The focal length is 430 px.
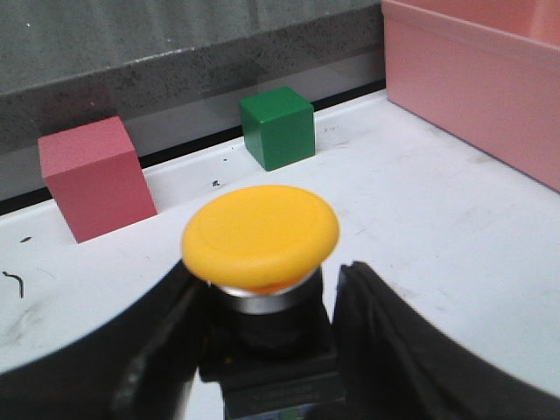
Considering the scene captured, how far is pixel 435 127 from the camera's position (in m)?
0.40

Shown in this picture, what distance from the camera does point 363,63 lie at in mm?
436

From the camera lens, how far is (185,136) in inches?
15.39

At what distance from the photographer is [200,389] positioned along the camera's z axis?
217 mm

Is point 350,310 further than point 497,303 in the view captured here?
No

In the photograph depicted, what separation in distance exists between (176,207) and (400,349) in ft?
0.92

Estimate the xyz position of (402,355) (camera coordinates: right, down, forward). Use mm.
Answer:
(21, 29, 76)

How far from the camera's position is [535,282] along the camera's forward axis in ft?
0.82

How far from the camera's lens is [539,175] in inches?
12.29

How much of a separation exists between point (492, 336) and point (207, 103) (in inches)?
11.06

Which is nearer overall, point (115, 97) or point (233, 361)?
point (233, 361)

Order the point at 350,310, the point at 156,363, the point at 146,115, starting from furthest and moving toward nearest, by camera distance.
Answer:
the point at 146,115 > the point at 350,310 > the point at 156,363

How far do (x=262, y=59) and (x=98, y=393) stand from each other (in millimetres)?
355

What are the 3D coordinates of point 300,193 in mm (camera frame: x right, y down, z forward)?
(5, 1, 111)

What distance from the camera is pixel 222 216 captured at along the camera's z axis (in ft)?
0.34

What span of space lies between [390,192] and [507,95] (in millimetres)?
106

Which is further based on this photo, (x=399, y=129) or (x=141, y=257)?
(x=399, y=129)

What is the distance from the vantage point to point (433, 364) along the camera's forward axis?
0.234 feet

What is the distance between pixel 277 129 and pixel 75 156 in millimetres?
150

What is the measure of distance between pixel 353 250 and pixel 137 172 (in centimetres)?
16.0

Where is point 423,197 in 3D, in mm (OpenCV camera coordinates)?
(107, 5, 321)

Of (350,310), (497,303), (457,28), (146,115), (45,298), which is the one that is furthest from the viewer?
(146,115)

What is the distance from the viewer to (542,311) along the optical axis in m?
0.24
